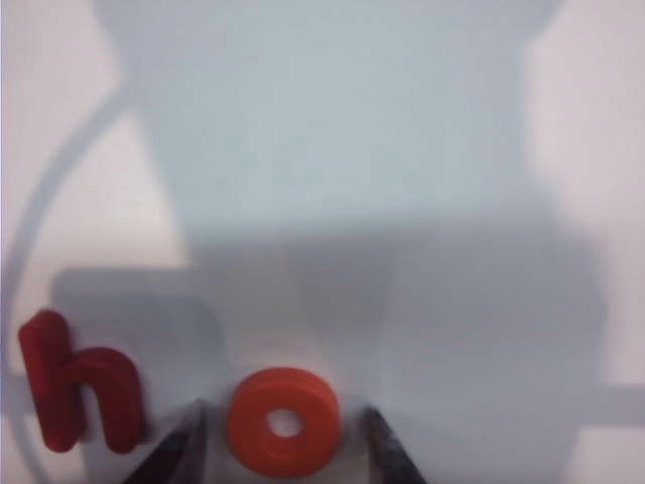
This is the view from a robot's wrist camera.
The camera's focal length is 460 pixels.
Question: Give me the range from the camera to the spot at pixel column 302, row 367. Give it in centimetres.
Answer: 10 cm.

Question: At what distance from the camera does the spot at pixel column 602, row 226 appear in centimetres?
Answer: It's roughly 9 cm from the lens.

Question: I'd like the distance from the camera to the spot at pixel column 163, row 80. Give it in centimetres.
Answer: It's about 8 cm away.

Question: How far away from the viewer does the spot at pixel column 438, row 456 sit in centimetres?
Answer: About 11 cm.

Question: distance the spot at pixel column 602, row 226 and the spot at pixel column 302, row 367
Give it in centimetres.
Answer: I get 7 cm.

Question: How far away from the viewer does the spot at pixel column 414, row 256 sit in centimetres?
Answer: Somewhere near 9 cm.

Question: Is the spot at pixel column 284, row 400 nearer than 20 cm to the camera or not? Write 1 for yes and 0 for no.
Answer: 1

